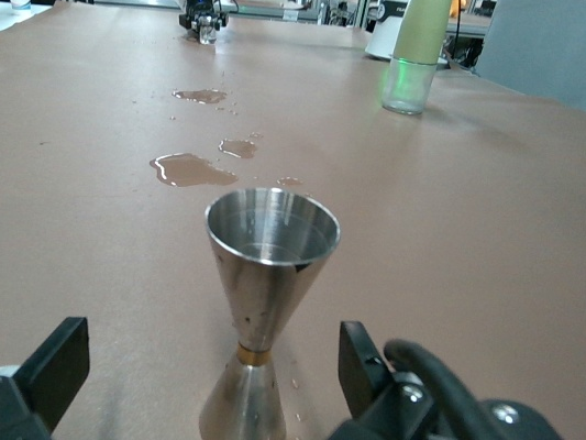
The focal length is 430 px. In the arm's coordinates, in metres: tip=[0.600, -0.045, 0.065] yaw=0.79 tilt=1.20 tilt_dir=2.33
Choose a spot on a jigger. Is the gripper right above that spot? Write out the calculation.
Jigger: pixel (275, 237)
Spot straight below the gripper: (214, 341)
Gap right in the picture ≈ 0.021 m
Gap up in the picture ≈ 0.021 m
Picture right, in the arm's axes = (cos(yaw), sin(yaw)) = (cos(0.79), sin(0.79)) = (0.704, 0.710)
Picture up, in the arm's axes = (-sin(yaw), cos(yaw)) = (-0.710, 0.704)
Move = gap right * picture right + gap up * picture up = 0.021 * (0.704, 0.710) + 0.021 * (-0.710, 0.704) = (0.000, 0.030) m
Target = tip + move = (0.600, -0.045) + (0.000, 0.030) = (0.600, -0.015) m
Length of the move = sqrt(0.000^2 + 0.030^2) = 0.030 m
Lined up (within 0.02 m)? 0.030 >= 0.02, so no
